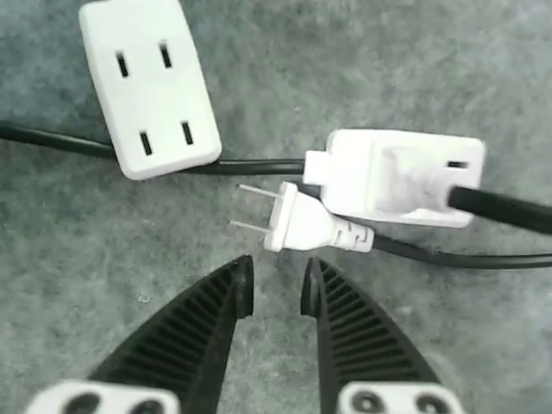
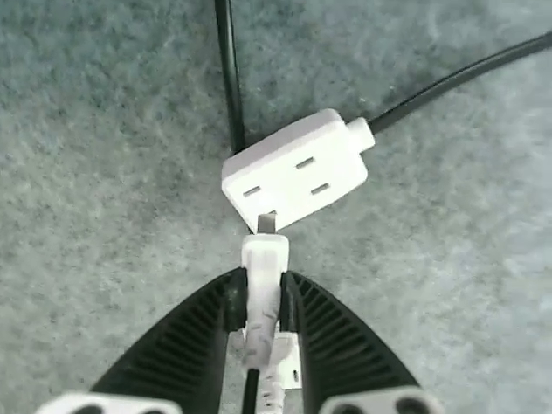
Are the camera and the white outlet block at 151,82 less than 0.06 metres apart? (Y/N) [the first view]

N

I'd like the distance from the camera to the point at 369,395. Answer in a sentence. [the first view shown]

I'd estimate 0.074 metres.

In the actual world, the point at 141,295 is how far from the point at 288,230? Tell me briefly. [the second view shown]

Looks like 0.083 metres.

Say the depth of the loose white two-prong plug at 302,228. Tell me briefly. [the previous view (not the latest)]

0.127 metres from the camera.

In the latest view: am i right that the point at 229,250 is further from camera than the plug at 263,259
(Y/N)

Y

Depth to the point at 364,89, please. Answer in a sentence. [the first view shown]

It's about 0.137 metres away.

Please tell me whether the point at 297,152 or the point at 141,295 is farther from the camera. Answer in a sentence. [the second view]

I think the point at 141,295.

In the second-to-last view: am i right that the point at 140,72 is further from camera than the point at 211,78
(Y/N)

N

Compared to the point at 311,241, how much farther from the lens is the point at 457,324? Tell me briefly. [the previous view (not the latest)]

by 0.031 metres

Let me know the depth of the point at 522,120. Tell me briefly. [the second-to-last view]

About 0.145 metres from the camera.

